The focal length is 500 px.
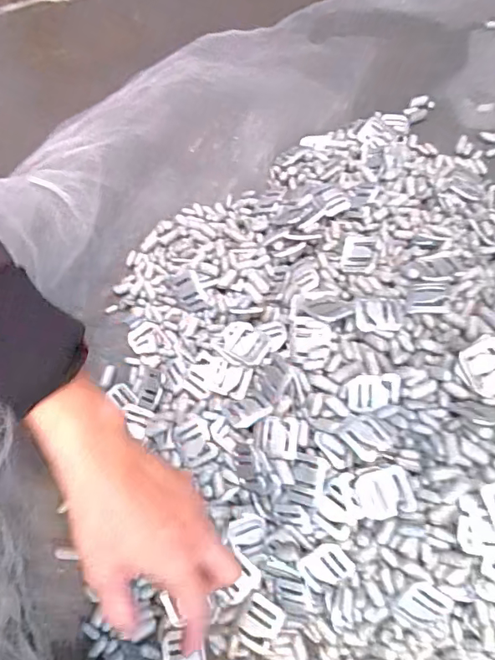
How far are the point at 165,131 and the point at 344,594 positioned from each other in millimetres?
434

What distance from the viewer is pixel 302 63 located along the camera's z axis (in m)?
0.56

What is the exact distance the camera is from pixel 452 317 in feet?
1.17

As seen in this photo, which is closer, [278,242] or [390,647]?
[390,647]

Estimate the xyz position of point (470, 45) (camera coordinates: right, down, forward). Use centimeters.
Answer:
(26.0, -33.2, 58.2)

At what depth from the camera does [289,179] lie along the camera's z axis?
0.49 meters

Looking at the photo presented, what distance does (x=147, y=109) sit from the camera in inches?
18.94

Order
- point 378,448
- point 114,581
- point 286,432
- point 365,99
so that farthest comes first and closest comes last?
point 365,99, point 286,432, point 378,448, point 114,581

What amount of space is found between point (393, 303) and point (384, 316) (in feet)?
0.05

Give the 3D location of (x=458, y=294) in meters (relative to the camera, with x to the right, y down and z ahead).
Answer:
(0.158, -0.027, 0.373)

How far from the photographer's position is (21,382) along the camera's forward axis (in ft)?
0.97

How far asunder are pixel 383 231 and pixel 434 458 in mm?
198

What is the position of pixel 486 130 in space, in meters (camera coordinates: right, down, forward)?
(0.257, -0.215, 0.538)

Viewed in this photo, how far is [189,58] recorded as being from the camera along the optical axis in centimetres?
50.6

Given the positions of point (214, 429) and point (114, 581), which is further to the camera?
point (214, 429)

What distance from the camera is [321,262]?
42.9 cm

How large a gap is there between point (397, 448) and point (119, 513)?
19.0 centimetres

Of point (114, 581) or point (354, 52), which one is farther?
point (354, 52)

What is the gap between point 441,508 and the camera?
0.33m

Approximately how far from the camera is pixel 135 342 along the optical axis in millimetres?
457

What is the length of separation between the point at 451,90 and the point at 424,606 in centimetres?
51.7

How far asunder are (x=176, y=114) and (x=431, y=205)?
0.26 metres

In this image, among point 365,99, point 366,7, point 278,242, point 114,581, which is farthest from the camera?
point 366,7
